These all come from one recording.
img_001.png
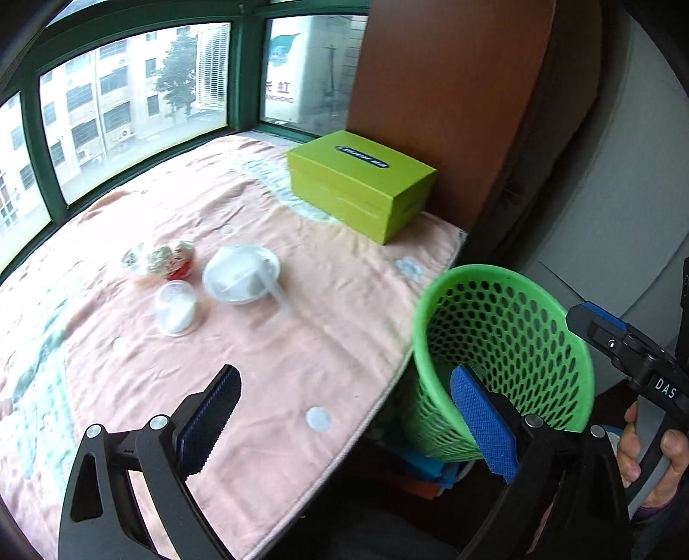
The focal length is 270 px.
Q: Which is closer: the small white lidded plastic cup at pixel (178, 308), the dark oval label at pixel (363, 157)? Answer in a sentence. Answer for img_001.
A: The small white lidded plastic cup sits closer.
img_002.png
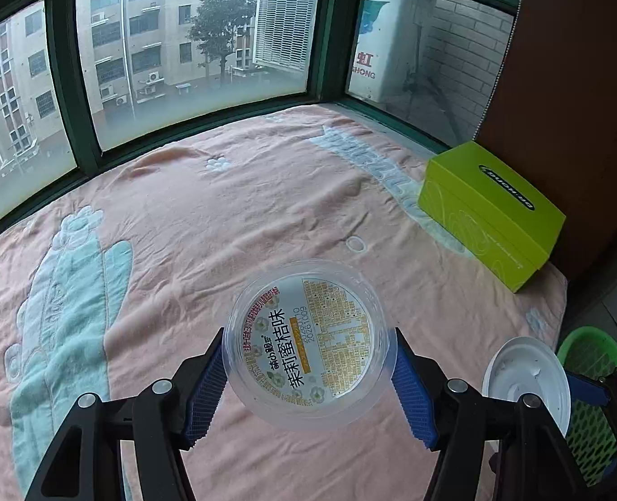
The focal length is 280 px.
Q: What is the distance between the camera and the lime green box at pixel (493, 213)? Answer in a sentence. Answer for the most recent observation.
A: It's about 0.292 meters away.
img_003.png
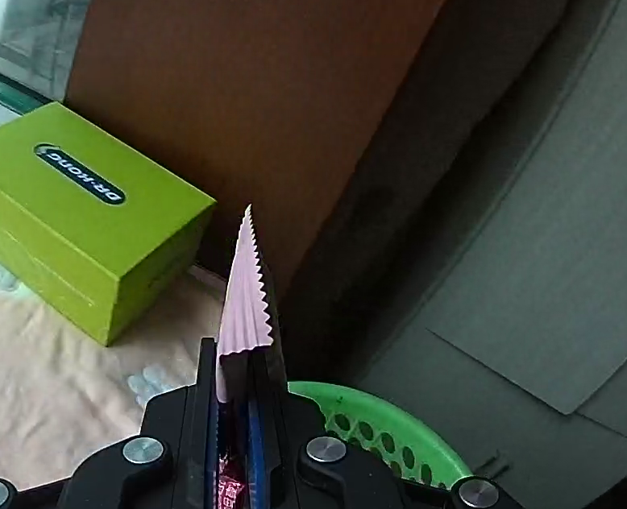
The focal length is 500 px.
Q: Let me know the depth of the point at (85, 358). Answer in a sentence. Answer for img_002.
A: I'd estimate 0.198 meters.
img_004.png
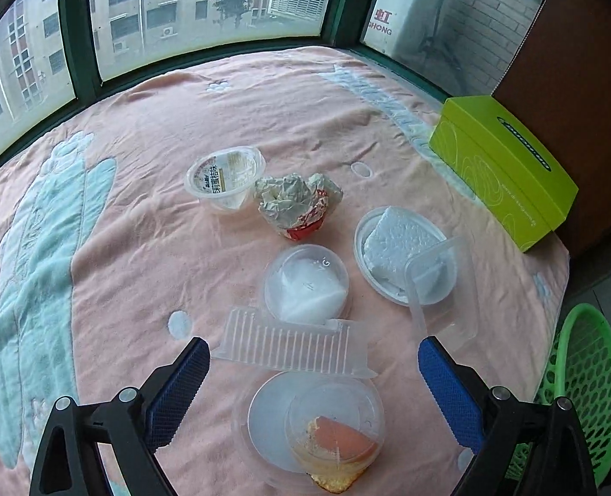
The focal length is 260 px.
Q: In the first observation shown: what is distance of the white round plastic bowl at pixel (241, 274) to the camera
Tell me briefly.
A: Around 0.280 meters.
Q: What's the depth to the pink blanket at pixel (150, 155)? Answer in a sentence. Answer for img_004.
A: It's 0.251 meters away.
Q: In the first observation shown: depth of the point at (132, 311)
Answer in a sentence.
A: The depth is 0.260 meters.
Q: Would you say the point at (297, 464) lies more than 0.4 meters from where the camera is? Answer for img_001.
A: Nope.
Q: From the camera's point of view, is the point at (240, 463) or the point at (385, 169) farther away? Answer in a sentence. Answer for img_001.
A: The point at (385, 169) sits farther back.
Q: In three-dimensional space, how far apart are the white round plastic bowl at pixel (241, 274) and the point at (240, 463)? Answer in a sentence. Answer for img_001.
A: I get 0.196 meters.
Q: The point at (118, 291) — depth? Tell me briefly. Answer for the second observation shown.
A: Roughly 0.259 meters from the viewpoint.
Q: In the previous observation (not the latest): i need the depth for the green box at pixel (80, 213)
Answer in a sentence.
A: That's 0.354 meters.
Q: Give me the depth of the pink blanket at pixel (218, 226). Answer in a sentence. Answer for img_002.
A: It's 0.338 meters away.
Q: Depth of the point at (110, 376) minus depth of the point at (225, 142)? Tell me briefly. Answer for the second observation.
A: Around -0.290 meters, I think.
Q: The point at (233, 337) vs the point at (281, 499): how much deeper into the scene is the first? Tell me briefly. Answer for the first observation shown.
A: 0.095 meters farther.
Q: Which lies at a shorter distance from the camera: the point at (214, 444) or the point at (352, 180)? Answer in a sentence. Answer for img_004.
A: The point at (214, 444) is in front.
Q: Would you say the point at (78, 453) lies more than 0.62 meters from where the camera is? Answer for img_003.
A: Nope.
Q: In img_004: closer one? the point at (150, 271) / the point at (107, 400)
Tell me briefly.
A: the point at (107, 400)
